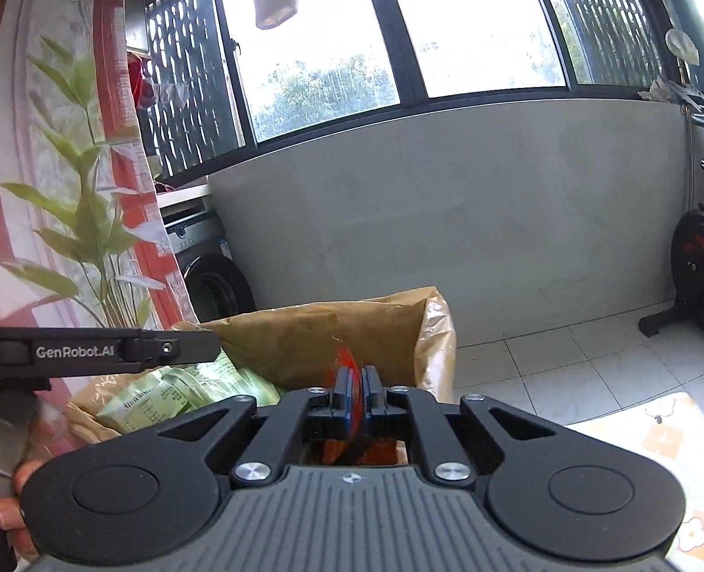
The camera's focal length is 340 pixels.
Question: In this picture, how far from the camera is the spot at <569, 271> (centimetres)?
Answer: 123.1 centimetres

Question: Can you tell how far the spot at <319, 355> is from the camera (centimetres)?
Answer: 31.3 centimetres

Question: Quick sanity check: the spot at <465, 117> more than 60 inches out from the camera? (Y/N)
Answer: N

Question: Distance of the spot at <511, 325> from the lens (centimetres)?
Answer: 136.7 centimetres

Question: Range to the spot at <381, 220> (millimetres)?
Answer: 1288 millimetres

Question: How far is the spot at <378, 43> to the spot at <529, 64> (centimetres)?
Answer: 65.9 centimetres

